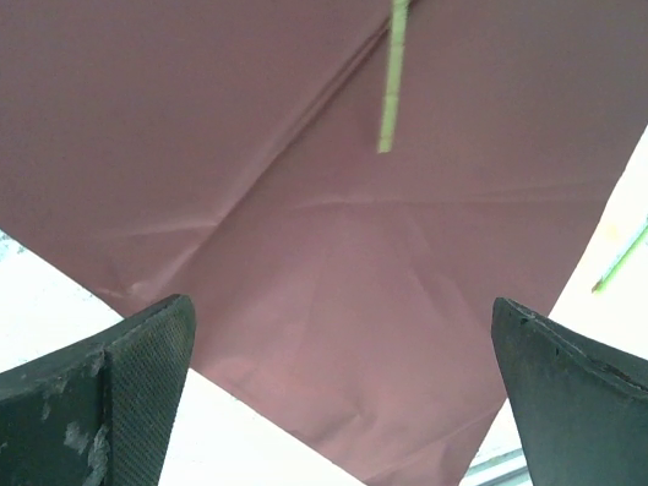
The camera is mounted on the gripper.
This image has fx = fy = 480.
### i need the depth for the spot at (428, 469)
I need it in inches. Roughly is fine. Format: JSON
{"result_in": 14}

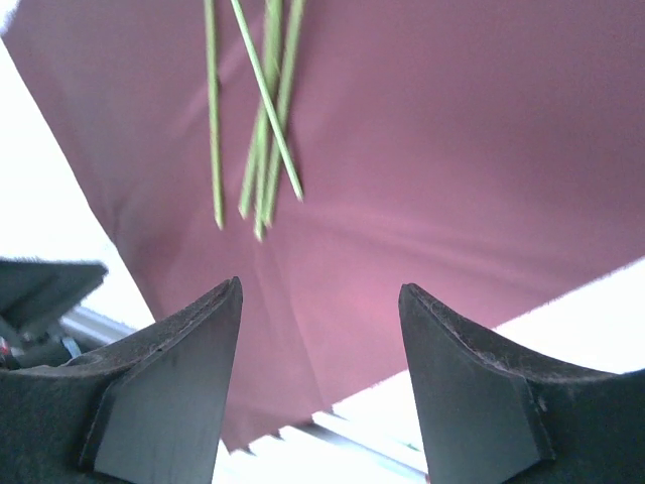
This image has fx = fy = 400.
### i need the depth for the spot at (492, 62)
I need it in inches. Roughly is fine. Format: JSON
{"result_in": 9}

